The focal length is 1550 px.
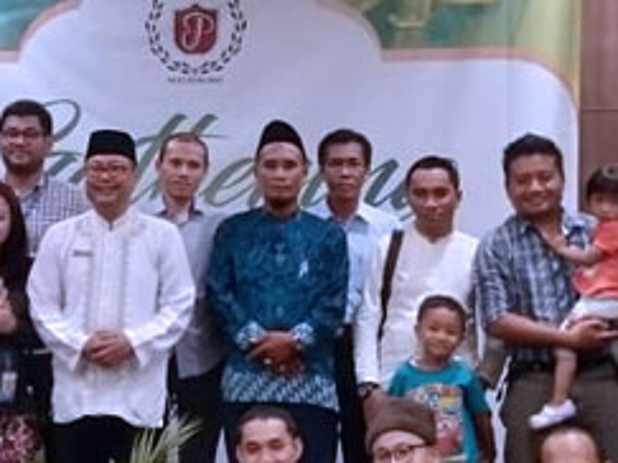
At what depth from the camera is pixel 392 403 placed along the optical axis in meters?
3.72

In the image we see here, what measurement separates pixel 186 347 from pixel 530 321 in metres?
0.97

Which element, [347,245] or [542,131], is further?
[542,131]

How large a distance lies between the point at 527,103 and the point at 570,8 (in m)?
0.42

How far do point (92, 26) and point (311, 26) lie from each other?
0.93 meters

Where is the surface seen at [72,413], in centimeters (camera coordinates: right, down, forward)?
(-63, 49, 415)

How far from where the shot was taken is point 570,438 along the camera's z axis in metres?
3.62

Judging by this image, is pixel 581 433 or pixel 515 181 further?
pixel 515 181

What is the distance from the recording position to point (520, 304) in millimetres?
4322

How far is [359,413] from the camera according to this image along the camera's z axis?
455 cm

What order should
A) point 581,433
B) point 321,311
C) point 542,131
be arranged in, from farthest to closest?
point 542,131 > point 321,311 > point 581,433

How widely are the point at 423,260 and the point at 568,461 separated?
1.05m

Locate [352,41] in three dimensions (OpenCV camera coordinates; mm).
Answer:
(175, -785, 6530)

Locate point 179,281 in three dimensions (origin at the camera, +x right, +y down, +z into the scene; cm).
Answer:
(-35, 14, 424)

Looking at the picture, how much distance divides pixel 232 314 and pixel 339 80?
239 cm

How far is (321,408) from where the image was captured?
430cm

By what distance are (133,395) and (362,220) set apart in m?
1.02

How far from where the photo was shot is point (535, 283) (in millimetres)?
4316

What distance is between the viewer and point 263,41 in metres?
6.57

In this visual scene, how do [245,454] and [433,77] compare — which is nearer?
[245,454]

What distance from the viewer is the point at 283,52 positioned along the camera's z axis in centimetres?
655

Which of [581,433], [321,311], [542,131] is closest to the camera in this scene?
[581,433]

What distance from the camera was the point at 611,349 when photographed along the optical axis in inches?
168
